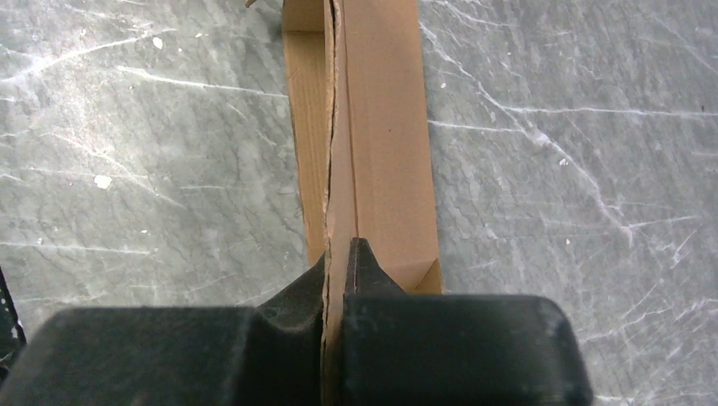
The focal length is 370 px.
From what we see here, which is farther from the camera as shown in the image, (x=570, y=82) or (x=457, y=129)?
(x=570, y=82)

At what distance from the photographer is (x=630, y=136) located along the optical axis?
0.372 meters

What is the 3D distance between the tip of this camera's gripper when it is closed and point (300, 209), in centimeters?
14.7

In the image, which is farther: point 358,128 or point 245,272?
point 245,272

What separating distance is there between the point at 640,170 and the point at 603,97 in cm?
8.6

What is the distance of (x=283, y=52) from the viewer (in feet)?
0.939

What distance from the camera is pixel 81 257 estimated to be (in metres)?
0.251

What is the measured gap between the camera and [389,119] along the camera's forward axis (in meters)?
0.205

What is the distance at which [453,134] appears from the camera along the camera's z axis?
0.322 m

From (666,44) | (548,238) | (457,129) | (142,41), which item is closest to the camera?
(142,41)

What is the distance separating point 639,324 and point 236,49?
46.1cm

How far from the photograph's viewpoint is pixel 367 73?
0.198 m

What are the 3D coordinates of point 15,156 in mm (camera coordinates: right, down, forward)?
(-233, -30, 242)

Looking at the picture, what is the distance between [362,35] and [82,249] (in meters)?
0.236

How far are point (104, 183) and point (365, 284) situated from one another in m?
0.246

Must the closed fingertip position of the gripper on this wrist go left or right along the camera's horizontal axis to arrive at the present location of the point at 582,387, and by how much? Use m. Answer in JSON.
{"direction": "right", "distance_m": 0.023}

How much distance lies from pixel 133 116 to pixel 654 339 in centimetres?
52.4

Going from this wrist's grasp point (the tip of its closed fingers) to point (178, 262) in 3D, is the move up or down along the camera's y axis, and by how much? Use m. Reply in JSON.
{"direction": "down", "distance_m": 0.026}

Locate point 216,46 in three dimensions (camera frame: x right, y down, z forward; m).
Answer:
(-0.112, -0.116, 0.274)

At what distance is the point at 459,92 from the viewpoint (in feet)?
1.063

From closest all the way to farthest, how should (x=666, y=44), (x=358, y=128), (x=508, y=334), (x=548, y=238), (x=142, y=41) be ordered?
(x=508, y=334) → (x=358, y=128) → (x=142, y=41) → (x=548, y=238) → (x=666, y=44)

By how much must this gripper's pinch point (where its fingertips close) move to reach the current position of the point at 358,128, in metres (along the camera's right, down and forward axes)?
(0.002, -0.057, 0.044)

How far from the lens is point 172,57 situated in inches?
10.48

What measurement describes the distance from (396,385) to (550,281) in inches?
14.44

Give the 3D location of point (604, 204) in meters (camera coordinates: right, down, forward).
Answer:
(0.238, 0.003, 0.363)

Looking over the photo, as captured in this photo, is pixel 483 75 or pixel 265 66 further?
pixel 483 75

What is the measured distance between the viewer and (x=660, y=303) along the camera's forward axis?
0.381 m
